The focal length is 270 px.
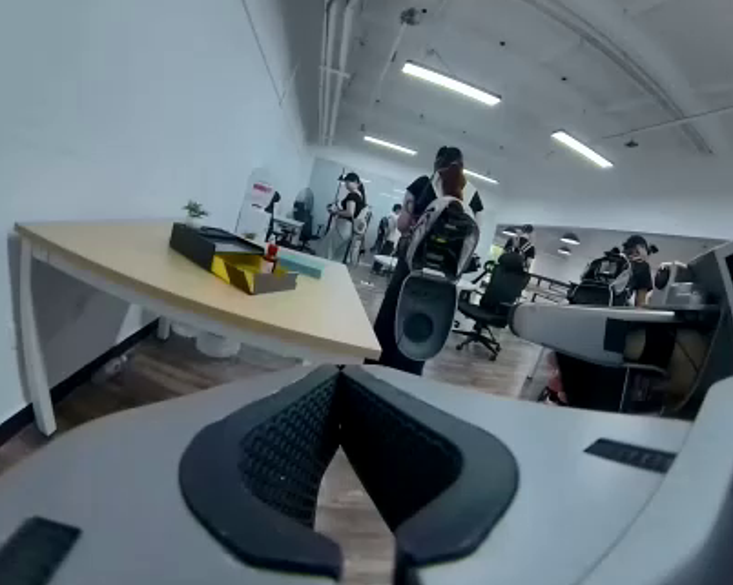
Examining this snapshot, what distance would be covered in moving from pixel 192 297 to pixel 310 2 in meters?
3.694

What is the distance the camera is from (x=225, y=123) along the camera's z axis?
1.546 m

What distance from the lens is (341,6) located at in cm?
161.9

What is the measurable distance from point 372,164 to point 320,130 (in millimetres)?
1367

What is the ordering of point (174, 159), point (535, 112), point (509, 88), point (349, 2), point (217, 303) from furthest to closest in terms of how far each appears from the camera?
point (535, 112), point (509, 88), point (349, 2), point (174, 159), point (217, 303)

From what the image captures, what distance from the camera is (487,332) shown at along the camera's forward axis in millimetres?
3720

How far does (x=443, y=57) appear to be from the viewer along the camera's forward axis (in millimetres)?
3055

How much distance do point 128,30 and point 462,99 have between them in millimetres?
5176

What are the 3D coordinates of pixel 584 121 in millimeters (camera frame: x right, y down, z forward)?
(3780, -2617, 3435)

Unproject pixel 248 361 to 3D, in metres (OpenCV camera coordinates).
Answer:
(-0.753, 0.477, 1.740)

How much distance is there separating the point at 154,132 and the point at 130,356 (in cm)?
119.0

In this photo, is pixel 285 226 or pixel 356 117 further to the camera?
pixel 356 117

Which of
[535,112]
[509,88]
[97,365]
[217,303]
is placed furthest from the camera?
[535,112]

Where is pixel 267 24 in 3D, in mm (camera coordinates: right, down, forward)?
(-767, -2090, 1436)

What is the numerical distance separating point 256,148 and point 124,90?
2.014m

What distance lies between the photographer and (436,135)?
17.408 ft

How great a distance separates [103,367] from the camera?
39.81 inches

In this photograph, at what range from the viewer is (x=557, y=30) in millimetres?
1864

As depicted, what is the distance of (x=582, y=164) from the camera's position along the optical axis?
4.904m

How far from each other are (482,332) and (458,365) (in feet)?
4.012

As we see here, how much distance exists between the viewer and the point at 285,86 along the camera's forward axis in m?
2.627

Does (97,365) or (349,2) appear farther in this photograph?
(349,2)

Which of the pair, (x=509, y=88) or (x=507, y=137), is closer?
(x=509, y=88)
